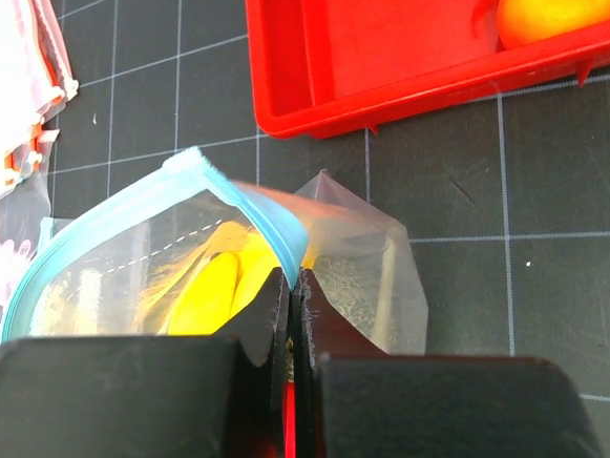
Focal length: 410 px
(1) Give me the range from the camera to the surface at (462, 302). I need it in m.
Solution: 0.312 m
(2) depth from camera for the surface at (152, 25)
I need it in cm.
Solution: 47.7 cm
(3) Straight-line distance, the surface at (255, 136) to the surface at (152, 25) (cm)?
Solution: 21.0 cm
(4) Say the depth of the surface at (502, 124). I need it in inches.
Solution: 12.2 in
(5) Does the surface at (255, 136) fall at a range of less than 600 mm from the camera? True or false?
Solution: true
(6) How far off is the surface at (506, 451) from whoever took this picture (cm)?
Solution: 3.0 cm
